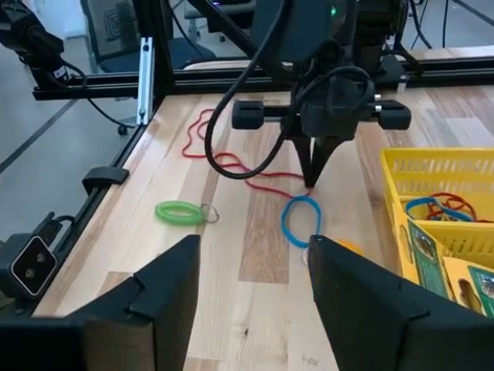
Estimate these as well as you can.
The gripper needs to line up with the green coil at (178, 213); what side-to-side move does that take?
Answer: Left: 6.1 cm.
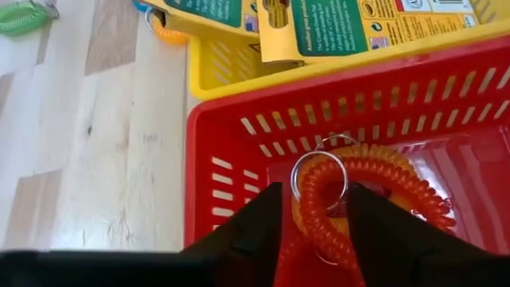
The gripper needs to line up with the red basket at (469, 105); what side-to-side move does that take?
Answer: Right: 6.9 cm.
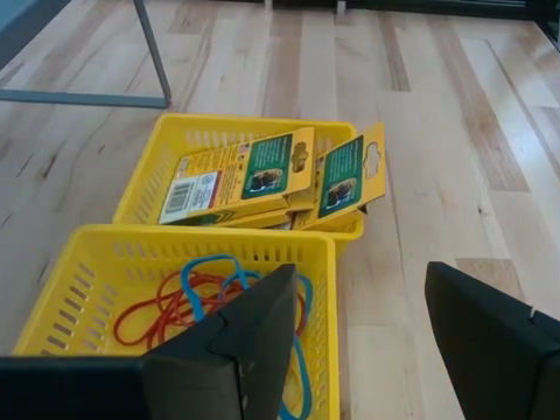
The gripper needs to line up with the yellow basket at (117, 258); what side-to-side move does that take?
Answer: Left: 14.4 cm.
